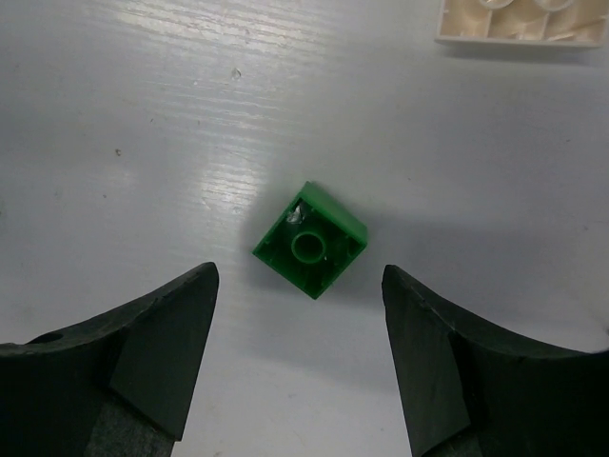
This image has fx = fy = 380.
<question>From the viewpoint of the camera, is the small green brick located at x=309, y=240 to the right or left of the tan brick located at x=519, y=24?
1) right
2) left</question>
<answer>2</answer>
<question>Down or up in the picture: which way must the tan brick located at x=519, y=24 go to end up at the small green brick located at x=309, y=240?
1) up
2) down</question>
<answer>2</answer>
